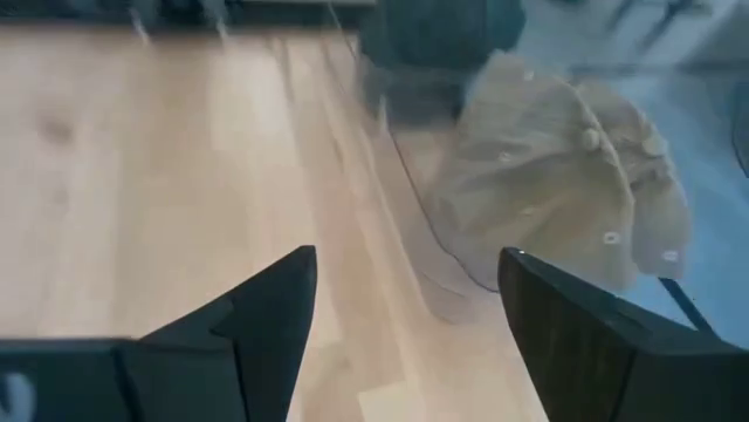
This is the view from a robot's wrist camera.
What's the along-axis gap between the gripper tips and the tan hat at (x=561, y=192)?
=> 0.156 meters.
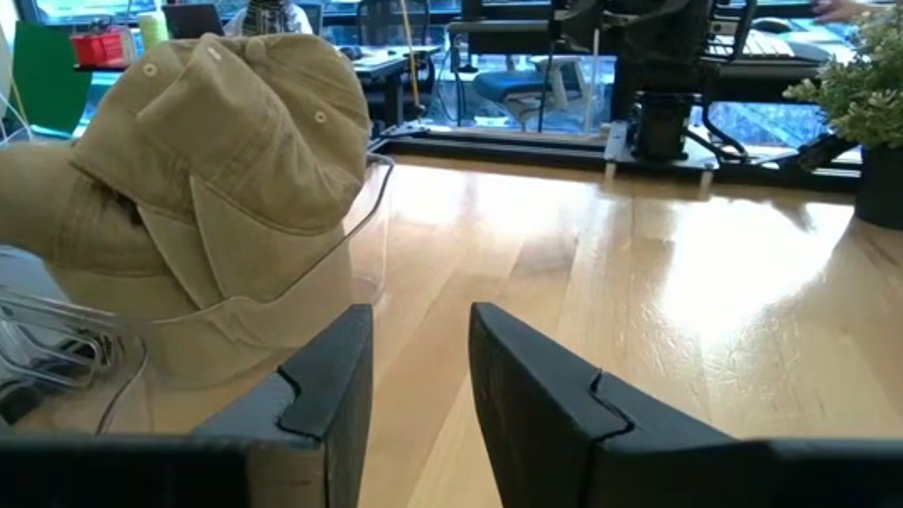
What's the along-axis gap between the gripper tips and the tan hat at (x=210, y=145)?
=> 0.201 meters.
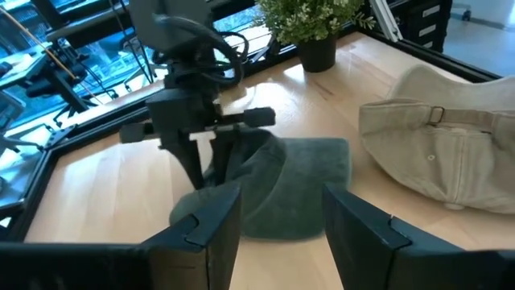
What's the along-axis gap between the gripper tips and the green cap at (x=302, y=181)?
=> 0.179 meters.
